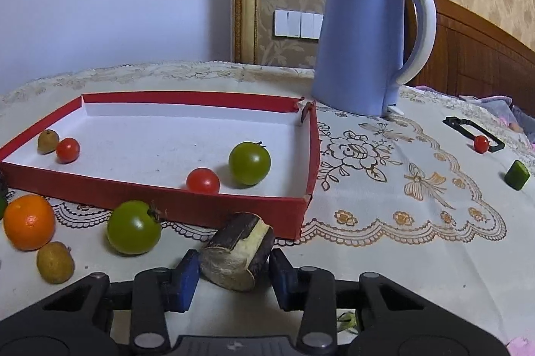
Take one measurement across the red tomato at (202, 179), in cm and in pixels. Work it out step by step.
Actual size ~ 2.4 cm
Edges: (186, 179), (219, 181)
Apparent size = sqrt((219 - 186)**2 + (181 - 179)**2) = 33 px
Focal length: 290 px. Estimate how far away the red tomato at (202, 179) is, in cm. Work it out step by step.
Distance from the camera = focal length * actual size / apparent size = 290 * 2.4 / 33 = 21.1 cm
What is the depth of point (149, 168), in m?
0.26
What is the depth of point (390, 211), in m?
0.21
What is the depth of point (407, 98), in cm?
48.7
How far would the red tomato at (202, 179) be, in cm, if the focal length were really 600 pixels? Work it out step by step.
Distance from the camera = focal length * actual size / apparent size = 600 * 2.4 / 33 = 43.6 cm
